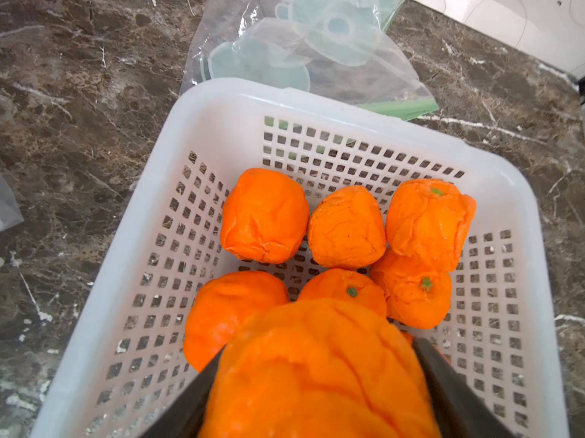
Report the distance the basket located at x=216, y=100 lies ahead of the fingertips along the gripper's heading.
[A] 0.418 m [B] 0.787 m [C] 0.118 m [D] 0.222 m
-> [C]
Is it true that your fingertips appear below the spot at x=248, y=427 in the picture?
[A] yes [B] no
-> [B]
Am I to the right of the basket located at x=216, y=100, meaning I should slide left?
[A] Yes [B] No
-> [A]
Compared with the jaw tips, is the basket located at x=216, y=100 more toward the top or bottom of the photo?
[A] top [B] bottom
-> [A]
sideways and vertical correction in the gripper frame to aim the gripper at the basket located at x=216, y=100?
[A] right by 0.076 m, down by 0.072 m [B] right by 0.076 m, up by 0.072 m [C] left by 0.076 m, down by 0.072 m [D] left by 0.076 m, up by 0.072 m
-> [D]
